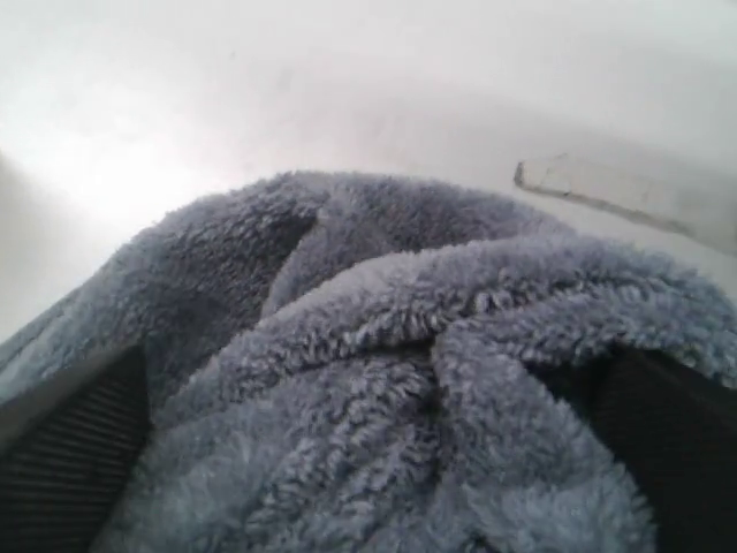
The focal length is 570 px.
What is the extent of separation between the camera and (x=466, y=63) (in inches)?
9.58

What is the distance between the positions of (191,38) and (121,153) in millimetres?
59

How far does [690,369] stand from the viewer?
9.4 cm

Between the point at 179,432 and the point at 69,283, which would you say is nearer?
the point at 179,432

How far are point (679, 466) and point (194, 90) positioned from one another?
0.210m

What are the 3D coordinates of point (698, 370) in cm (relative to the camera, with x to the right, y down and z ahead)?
(5.5, 2.0, 9.5)

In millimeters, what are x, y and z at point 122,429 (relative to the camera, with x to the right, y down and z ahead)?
(-43, 32, 101)

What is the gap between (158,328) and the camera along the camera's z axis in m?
0.168

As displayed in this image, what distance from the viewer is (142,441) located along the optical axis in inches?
4.19

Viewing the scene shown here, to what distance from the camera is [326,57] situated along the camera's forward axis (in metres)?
0.240

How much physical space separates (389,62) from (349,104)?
27 mm

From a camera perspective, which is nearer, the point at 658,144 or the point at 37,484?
the point at 37,484

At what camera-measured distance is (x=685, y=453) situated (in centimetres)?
8.5

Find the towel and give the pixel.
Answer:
[380,347]

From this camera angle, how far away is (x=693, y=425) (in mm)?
83

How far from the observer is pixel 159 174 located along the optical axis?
0.712ft

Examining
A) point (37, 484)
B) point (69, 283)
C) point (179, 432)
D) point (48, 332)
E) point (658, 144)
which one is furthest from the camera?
point (658, 144)

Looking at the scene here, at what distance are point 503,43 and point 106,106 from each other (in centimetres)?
16.7
